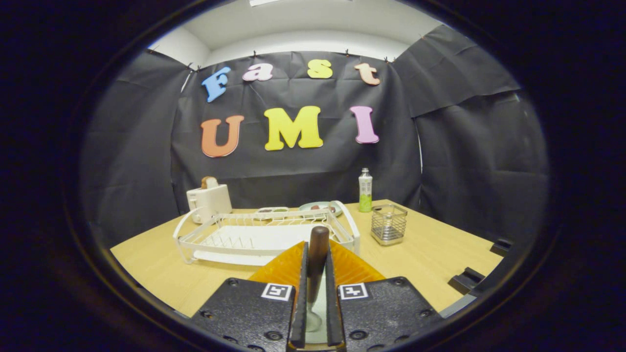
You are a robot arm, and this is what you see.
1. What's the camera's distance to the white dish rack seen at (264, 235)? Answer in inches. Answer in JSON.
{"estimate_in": 16.6}
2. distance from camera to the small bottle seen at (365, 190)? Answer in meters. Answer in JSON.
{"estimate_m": 0.640}
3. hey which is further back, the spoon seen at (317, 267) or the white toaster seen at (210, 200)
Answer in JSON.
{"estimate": "white toaster"}
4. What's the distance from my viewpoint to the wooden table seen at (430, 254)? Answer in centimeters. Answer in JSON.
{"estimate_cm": 24.6}
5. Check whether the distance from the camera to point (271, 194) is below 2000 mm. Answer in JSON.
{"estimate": true}
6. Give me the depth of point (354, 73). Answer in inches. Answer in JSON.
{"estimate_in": 35.1}
